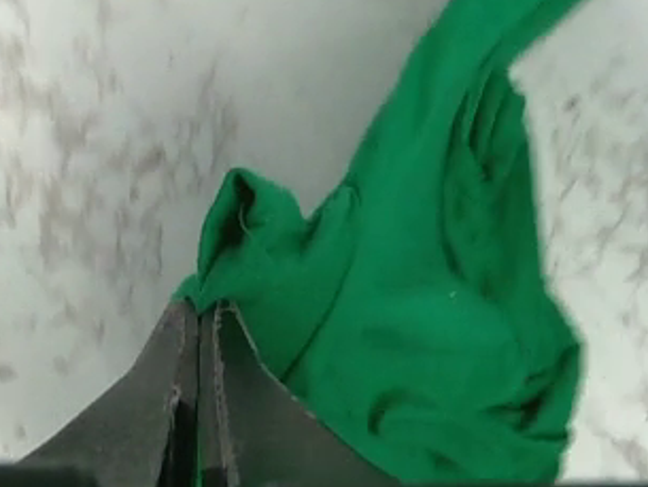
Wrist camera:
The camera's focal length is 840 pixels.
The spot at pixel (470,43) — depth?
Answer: Approx. 24.2 cm
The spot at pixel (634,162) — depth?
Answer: Approx. 57.3 cm
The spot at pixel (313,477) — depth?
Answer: Approx. 3.4 cm
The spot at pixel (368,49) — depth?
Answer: Approx. 55.1 cm
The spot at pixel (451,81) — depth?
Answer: Approx. 24.2 cm
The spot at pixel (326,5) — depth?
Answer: Approx. 55.3 cm
